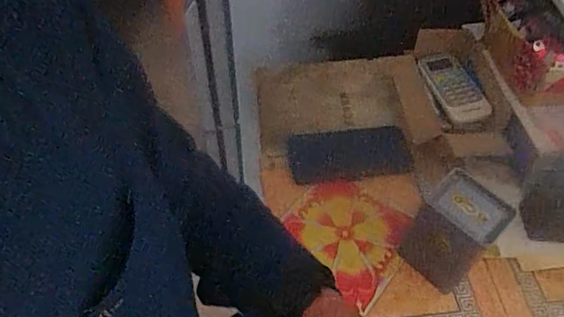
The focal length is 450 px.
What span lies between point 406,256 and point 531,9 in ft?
1.16

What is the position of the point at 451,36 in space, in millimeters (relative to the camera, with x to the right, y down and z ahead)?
(256, -184, 678)

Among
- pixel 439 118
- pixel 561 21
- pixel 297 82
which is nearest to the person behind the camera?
pixel 561 21

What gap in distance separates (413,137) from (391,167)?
5.7 centimetres

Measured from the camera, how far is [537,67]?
0.54 meters

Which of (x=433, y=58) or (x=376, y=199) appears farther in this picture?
(x=433, y=58)

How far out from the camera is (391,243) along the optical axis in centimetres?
55.6

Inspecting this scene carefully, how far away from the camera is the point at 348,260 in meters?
0.54

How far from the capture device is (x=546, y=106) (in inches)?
22.78

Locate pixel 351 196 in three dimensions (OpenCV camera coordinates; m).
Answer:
(0.092, 0.051, 0.599)

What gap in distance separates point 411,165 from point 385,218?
0.316 feet

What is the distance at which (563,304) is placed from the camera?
509mm

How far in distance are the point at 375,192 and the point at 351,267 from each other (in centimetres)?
11.4

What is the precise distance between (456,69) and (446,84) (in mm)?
34

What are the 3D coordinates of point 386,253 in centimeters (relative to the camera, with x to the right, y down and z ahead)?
(12.8, 11.7, 54.9)

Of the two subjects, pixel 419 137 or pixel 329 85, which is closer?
pixel 419 137

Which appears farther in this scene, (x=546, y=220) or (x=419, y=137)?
(x=419, y=137)

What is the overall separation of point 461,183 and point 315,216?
186mm

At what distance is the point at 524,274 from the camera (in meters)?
0.54

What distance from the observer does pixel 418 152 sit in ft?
2.09

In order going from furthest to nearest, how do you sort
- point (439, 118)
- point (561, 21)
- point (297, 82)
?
point (297, 82)
point (439, 118)
point (561, 21)

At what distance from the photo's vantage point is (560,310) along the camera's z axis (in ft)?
1.66

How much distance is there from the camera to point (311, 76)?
75.7 centimetres
